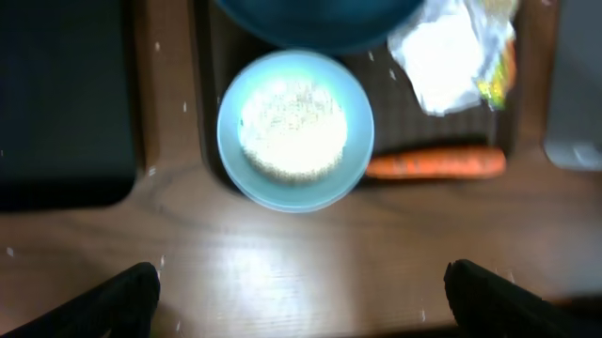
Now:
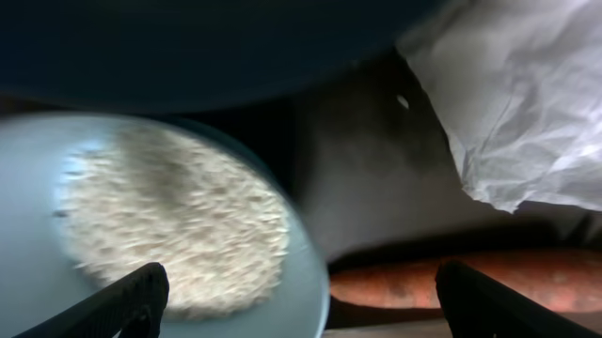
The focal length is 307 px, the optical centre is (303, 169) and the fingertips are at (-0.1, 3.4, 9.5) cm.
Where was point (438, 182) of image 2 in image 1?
[411, 115]
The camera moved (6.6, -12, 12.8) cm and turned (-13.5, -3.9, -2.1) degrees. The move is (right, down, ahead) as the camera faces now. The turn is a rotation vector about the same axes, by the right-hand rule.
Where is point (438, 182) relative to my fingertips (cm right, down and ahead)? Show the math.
In image 1: (411, 115)
Lens distortion: small
Without the rotation = (411, 115) rotated by (13.5, 3.9, 2.1) degrees = (448, 38)
Disparity in y = 38 − 182 = -144 px
Pixels from centre = 38 − 169 = -131 px
Depth = (focal length × move down − pixels from centre × move ahead) / disparity = (307 × (-12) − (-131) × 12.8) / (-144) = (-3684 − (-1676.8)) / (-144) = -2007.2 / (-144) = 13.9 cm
Right of the camera = (x − centre x) × depth / focal length = (438 − 303) × 13.9 / 307 = 6.1 cm
Down from the camera = (y − centre y) × depth / focal length = (182 − 169) × 13.9 / 307 = 0.6 cm
Offset = (right, down, depth) − fingertips = (6.1, 0.6, 13.9) − (-0.1, 3.4, 9.5) = (6.2, -2.8, 4.4) cm
Between the fingers? no
